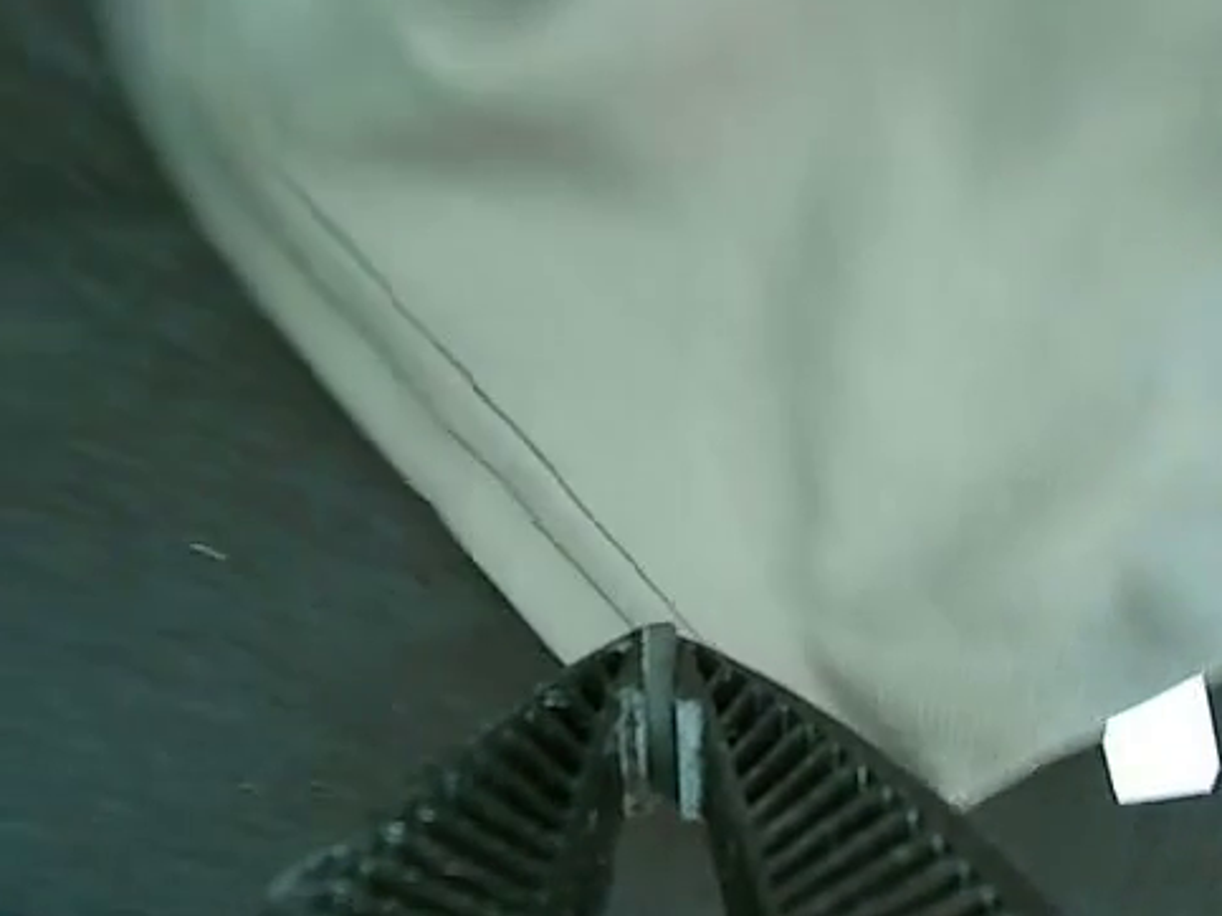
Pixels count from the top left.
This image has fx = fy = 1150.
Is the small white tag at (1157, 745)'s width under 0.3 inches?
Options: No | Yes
No

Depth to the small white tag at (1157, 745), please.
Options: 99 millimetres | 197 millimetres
197 millimetres

